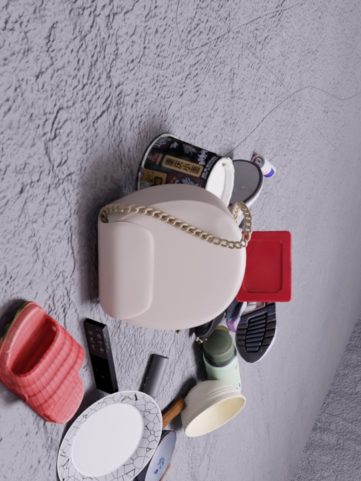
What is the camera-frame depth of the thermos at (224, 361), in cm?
139.6
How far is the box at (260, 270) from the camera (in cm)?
132.4
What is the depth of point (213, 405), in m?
1.313
